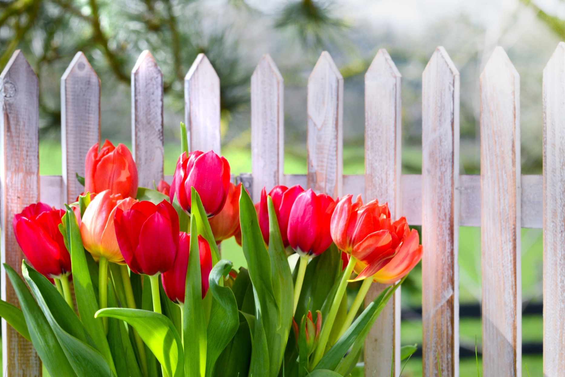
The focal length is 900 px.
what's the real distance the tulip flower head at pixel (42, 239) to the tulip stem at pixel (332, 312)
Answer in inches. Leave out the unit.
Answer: 10.1
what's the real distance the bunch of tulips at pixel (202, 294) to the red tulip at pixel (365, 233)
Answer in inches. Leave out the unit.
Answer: 5.7
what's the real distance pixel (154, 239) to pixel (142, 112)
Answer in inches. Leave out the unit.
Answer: 11.5
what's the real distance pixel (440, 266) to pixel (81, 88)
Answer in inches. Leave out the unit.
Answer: 16.5
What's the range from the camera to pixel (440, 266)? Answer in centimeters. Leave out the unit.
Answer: 94.8
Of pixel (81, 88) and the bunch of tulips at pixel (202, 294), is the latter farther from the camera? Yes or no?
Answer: No
